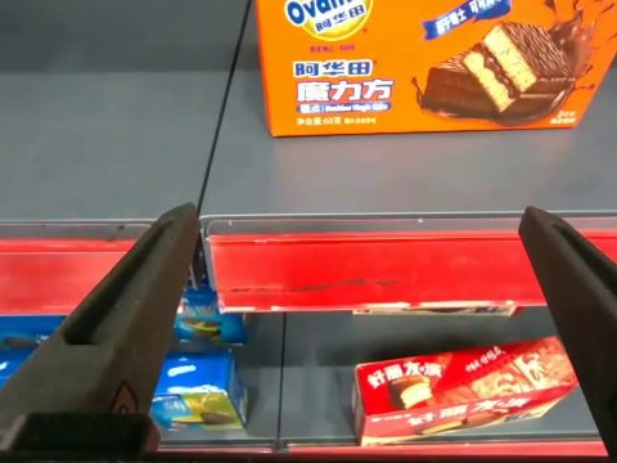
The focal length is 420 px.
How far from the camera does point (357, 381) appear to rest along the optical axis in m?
0.458

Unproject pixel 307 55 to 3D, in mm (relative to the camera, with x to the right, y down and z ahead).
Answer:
(0, -86, 205)

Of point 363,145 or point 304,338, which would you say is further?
point 304,338

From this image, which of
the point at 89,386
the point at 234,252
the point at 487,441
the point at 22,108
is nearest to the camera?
the point at 89,386

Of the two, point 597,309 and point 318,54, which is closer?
point 597,309

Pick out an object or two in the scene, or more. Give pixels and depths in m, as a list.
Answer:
- rail (437, 264): 0.205 m
- orange wafer box (437, 64): 0.209 m

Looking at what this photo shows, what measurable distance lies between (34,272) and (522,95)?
10.57 inches

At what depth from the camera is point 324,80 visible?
215 mm

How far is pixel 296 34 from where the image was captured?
0.197m

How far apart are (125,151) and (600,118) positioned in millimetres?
279

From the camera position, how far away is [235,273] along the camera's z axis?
0.685 ft

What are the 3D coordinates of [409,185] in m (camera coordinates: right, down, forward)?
(0.052, -0.024, 0.216)

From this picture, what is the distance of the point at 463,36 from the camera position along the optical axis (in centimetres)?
19.8

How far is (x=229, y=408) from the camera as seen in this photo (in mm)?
475

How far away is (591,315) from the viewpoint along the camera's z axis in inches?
3.45

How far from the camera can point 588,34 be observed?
7.69 inches
